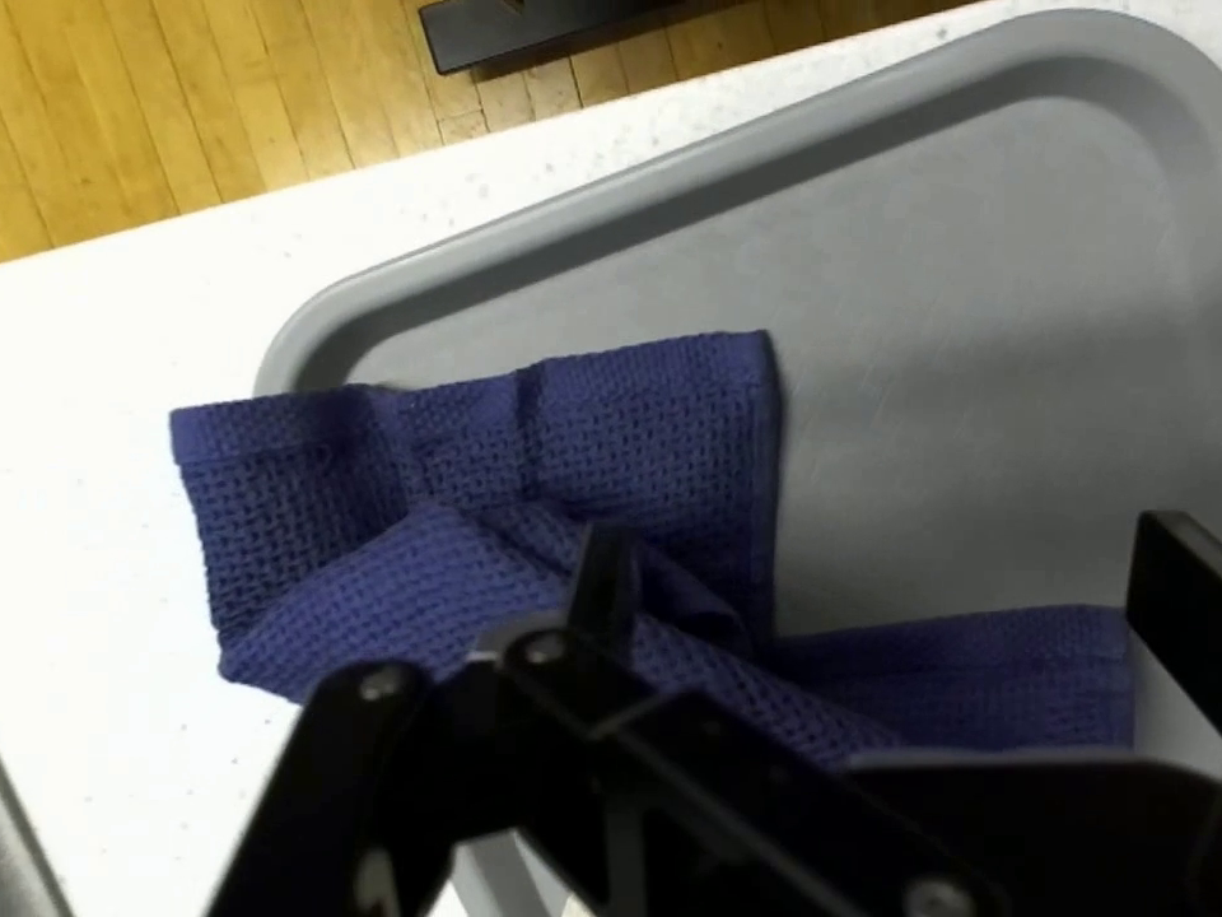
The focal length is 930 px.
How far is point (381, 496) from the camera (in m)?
0.288
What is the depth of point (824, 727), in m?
0.235
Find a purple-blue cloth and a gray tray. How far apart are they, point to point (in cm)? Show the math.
Purple-blue cloth: pixel (357, 511), depth ≈ 28.1 cm
Gray tray: pixel (984, 227), depth ≈ 27.0 cm
Difference across the image ≈ 20.4 cm
Depth difference = 28.1 − 27.0 = 1.1 cm
Distance = √(difference across the image² + depth difference²) = √(20.4² + 1.1²) = 20.4 cm
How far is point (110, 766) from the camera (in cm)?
33.8
